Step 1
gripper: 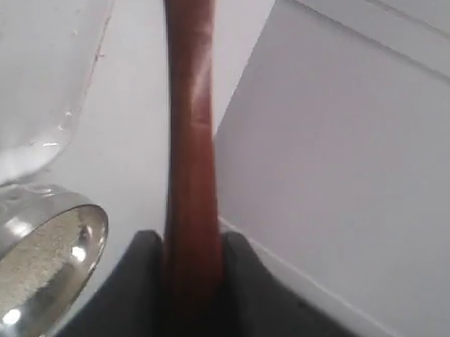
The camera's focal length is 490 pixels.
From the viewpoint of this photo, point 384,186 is 88.3 centimeters away.
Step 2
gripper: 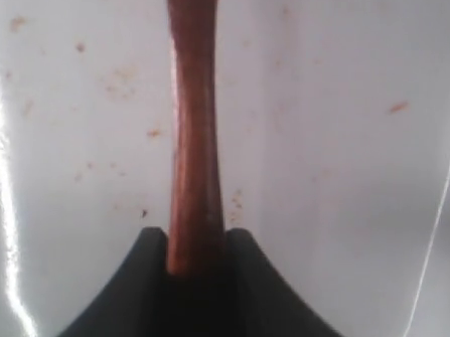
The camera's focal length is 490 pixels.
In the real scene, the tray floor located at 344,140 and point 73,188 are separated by 8.3 centimeters, point to point.
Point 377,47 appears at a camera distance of 13.7 centimeters.
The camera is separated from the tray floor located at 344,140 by 14.7 centimeters.
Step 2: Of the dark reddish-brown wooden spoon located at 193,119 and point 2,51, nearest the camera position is the dark reddish-brown wooden spoon located at 193,119.
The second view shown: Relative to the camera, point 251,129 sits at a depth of 14.5 centimeters.
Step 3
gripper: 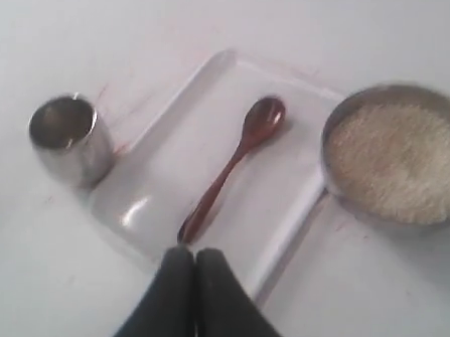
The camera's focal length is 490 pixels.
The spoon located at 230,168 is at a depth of 52.5 centimeters.
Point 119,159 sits 54.8 centimeters from the camera.
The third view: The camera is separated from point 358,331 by 43.6 centimeters.
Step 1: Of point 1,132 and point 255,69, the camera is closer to point 1,132.
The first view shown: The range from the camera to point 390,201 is 88.8 centimeters.
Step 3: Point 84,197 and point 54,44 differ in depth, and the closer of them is point 84,197.
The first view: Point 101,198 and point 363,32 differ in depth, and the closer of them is point 101,198.
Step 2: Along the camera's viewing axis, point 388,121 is 14.5 centimeters out.
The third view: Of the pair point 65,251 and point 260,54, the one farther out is point 260,54.
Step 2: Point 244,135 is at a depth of 14.5 centimeters.
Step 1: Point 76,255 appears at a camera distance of 37.1 centimeters.
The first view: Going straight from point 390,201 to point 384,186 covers 2.9 centimeters.
